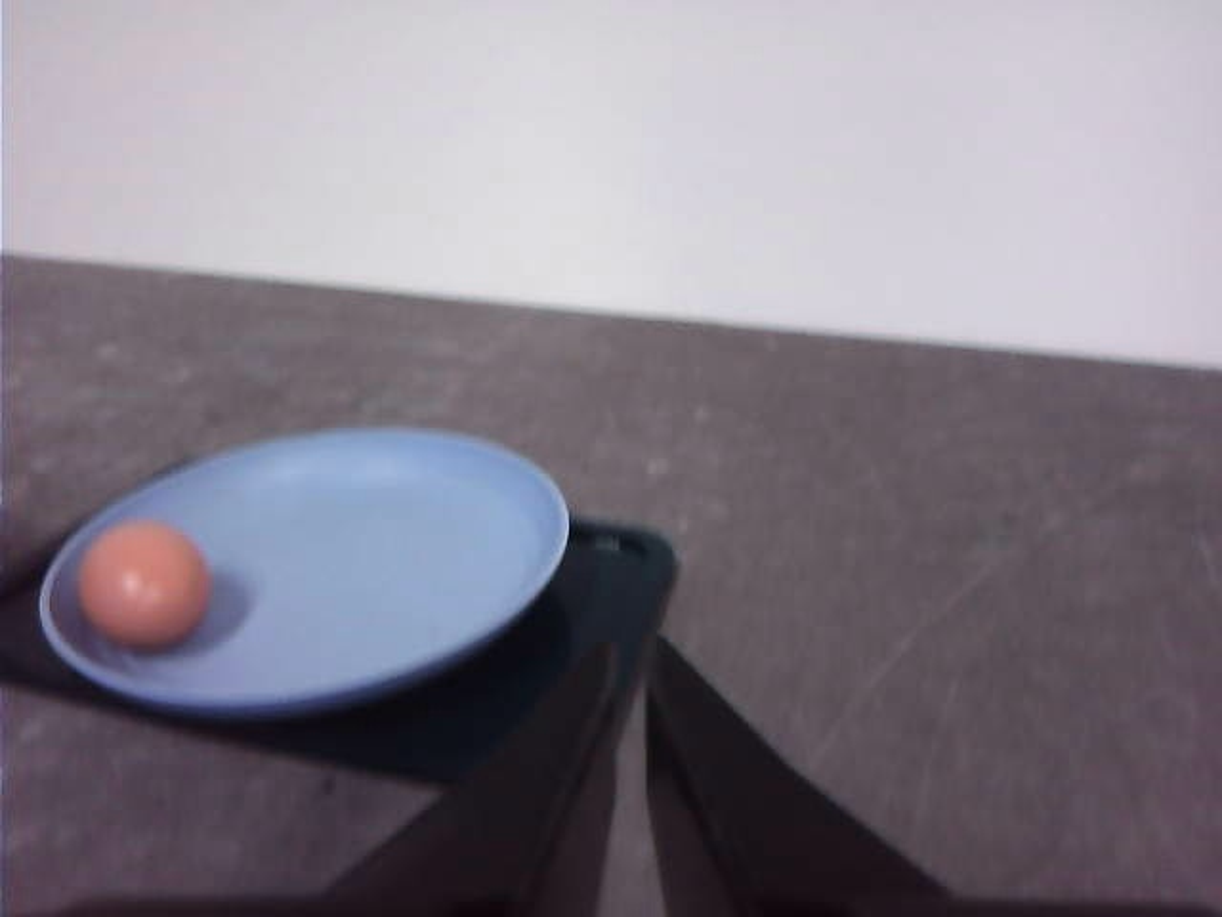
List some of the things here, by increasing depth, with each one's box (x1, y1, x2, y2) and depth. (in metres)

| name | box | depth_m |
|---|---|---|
| orange ball | [78, 520, 210, 650] | 0.306 |
| blue plate | [40, 428, 569, 716] | 0.375 |
| black tray | [0, 520, 676, 783] | 0.382 |

